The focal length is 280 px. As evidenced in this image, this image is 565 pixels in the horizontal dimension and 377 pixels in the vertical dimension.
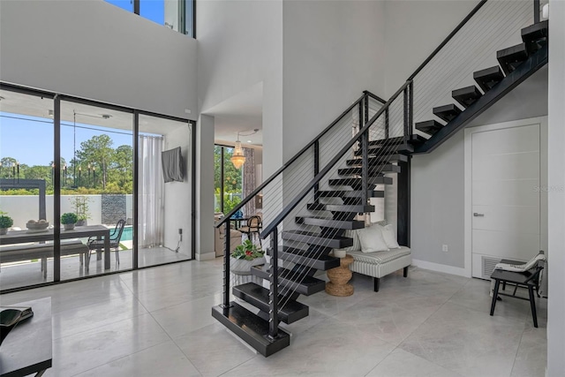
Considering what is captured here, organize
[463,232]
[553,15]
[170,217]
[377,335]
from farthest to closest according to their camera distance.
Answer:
[170,217]
[463,232]
[377,335]
[553,15]

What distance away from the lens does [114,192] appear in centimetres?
456

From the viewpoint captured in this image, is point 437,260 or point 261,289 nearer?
point 261,289

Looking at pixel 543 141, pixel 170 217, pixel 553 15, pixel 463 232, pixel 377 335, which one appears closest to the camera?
pixel 553 15

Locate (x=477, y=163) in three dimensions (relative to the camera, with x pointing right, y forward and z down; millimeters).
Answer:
(2969, 4270, -377)

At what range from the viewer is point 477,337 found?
2.57 m

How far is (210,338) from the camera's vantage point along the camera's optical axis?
2.55m

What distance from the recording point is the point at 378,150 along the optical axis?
4375 mm

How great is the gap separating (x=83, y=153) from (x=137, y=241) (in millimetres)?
1622

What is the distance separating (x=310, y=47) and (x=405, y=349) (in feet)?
12.7

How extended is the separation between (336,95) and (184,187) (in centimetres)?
330

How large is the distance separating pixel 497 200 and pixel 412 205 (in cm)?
122

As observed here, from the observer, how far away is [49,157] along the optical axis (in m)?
3.99

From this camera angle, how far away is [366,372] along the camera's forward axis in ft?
6.84

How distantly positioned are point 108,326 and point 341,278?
265 cm

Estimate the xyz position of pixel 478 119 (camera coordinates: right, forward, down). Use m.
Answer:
(2.98, 4.27, -1.05)

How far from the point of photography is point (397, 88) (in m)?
5.32

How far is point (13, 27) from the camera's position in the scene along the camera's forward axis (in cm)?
360

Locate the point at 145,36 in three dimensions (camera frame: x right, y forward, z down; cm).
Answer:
(-233, 475, -258)

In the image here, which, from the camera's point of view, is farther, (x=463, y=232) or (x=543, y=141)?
(x=463, y=232)

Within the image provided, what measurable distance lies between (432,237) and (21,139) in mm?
6329

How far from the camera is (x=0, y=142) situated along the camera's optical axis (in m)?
3.64

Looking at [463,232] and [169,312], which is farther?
[463,232]
